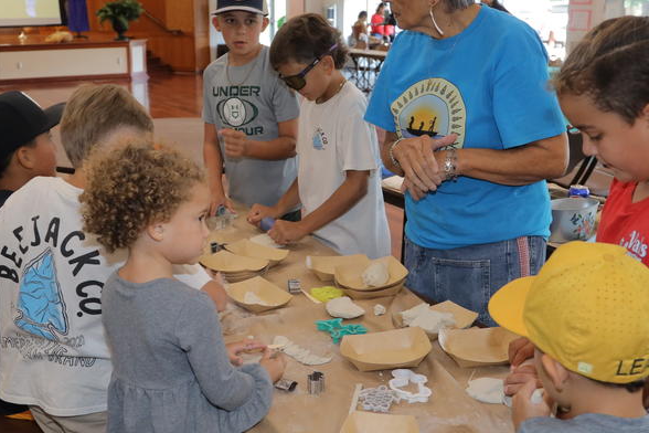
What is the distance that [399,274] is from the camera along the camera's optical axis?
191 cm

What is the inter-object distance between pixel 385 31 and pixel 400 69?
12.1 meters

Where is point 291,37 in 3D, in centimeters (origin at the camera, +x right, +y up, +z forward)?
(-10, 57, 218)

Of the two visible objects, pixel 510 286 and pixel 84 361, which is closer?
pixel 510 286

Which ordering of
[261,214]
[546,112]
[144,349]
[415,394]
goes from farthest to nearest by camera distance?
1. [261,214]
2. [546,112]
3. [415,394]
4. [144,349]

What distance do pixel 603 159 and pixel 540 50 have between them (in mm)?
664

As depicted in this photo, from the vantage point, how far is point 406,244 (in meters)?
2.23

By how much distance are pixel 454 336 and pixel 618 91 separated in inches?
27.5

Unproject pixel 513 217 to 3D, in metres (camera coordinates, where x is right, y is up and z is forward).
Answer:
(0.49, 0.00, 1.84)

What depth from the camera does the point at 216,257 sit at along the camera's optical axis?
82.2 inches

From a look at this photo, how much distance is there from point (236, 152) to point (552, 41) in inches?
442

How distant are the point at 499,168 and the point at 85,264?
996 millimetres

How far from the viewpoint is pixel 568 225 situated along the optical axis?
3198 mm

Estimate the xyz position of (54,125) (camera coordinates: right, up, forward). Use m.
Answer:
(-0.76, 0.26, 1.92)

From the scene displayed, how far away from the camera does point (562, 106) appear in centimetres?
120

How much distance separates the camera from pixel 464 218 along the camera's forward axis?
186 cm

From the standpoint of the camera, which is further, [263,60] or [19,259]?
[263,60]

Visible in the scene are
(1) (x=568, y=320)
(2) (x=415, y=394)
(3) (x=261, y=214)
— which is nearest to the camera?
(1) (x=568, y=320)

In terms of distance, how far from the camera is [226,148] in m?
2.56

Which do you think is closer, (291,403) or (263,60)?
(291,403)

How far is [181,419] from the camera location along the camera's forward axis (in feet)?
3.99

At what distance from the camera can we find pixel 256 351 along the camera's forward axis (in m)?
1.54

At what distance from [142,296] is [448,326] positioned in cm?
78
